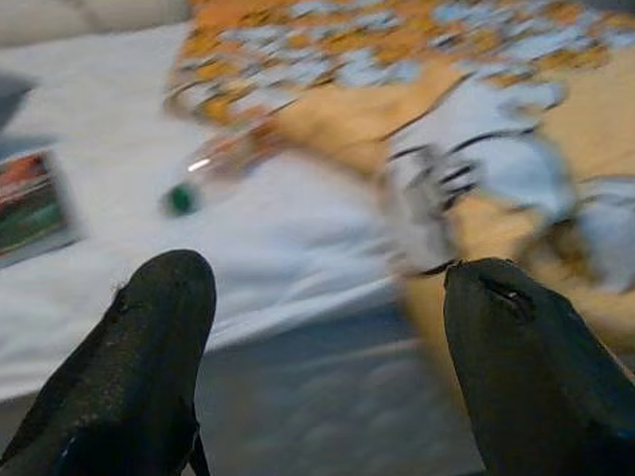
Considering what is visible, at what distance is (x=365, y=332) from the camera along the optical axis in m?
0.487

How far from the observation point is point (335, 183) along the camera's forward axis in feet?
1.835

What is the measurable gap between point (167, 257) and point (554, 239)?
461 mm

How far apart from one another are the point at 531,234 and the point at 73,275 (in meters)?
0.388

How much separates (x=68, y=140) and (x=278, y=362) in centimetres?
47.4

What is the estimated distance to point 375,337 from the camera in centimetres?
49.1

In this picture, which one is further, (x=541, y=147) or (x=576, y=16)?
(x=576, y=16)

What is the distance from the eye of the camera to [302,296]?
0.472m

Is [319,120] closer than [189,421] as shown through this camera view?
No

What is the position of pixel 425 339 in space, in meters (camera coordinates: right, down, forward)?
(0.094, 0.090, 0.486)

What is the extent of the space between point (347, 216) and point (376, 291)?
0.078 m

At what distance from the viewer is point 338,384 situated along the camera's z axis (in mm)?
504

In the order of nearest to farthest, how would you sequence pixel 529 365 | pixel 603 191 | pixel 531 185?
pixel 529 365
pixel 531 185
pixel 603 191

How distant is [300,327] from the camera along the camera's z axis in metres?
0.465

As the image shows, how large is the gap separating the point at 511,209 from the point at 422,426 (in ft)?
0.840

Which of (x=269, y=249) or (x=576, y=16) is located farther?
(x=576, y=16)

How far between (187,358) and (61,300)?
43.8 cm

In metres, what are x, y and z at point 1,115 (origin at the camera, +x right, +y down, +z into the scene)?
(-0.406, -0.157, 0.670)

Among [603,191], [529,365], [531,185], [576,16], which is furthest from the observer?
[576,16]

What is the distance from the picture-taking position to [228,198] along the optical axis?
57.1 centimetres

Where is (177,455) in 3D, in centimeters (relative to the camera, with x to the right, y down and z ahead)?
(-2.0, 3.1, 7.5)

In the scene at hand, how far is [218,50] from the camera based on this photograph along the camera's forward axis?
103.6 centimetres

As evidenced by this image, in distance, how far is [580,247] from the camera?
495 mm
